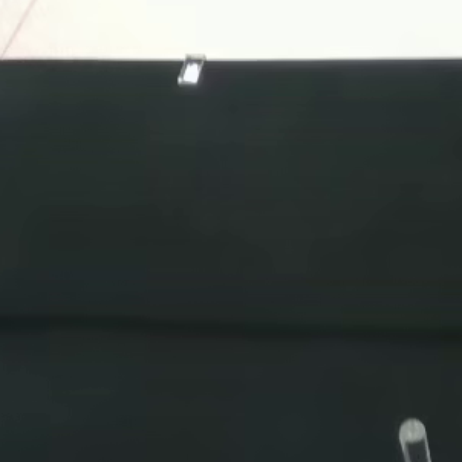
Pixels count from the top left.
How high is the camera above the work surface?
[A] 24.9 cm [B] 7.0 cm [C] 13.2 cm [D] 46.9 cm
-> D
